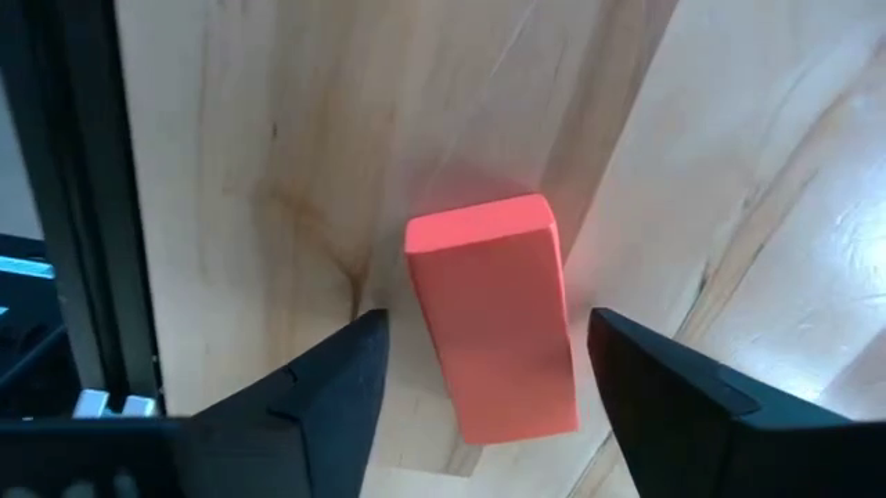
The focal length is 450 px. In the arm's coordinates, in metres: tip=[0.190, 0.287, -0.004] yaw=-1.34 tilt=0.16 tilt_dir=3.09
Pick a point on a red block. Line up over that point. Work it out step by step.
Red block: at (481, 248)
Going straight down, the gripper lands at: (494, 325)
Gap right in the image: about -0.005 m
Gap up in the image: about 0.028 m
Image right, in the arm's axes = (cos(yaw), sin(yaw)) = (cos(-1.34), sin(-1.34)) = (0.229, -0.973)
Image up, in the arm's axes = (-sin(yaw), cos(yaw)) = (0.973, 0.229)
Move = gap right * image right + gap up * image up = -0.005 * (0.229, -0.973) + 0.028 * (0.973, 0.229) = (0.026, 0.011) m
New position = tip + move = (0.190, 0.287) + (0.026, 0.011) = (0.216, 0.298) m
Distance to move = sqrt(0.026^2 + 0.011^2) = 0.028 m
Lined up before moving (within 0.02 m)? 0.028 >= 0.02, so no
